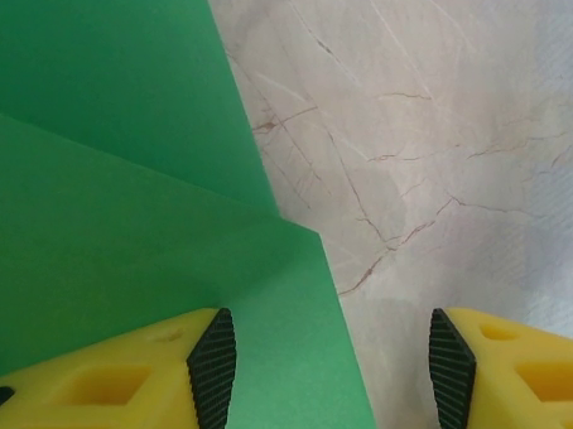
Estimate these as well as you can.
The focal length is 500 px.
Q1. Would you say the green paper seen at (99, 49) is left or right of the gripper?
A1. Left

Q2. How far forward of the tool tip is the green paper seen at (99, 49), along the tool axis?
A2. Around 0.7 cm

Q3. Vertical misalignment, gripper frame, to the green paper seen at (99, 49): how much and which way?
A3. Up: 5.2 cm

